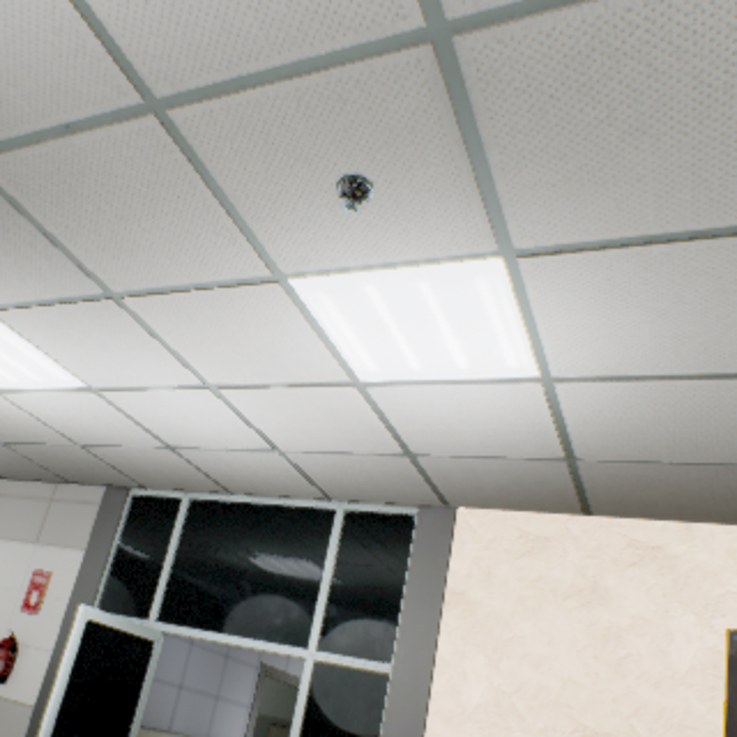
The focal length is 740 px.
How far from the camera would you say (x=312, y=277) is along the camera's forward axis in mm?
3359

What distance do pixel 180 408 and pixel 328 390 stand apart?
4.07ft

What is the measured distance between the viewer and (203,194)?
2.95 m

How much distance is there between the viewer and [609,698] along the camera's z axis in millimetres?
4757

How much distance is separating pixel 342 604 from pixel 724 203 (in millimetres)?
4141

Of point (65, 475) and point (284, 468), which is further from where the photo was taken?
point (65, 475)

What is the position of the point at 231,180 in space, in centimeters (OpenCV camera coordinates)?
(-54, -70, 286)

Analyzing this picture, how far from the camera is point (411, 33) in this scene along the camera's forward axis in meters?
2.24

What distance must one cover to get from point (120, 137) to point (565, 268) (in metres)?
1.76

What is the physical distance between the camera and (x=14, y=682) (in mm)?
6310

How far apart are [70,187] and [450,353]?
1908 millimetres

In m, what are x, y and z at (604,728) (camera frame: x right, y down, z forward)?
(1.46, 2.29, 4.67)

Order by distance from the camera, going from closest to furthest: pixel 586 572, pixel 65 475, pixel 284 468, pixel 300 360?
pixel 300 360
pixel 586 572
pixel 284 468
pixel 65 475

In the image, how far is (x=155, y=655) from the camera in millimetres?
6028

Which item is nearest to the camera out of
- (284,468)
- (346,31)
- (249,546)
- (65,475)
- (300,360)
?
(346,31)

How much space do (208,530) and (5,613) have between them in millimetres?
2383

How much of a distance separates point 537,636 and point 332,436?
197cm

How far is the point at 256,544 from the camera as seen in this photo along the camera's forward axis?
20.5 ft

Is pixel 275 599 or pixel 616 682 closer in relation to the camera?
pixel 616 682

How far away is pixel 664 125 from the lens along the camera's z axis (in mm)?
2392

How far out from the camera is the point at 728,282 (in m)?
2.97

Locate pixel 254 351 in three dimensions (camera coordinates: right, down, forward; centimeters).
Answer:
(-65, -8, 404)
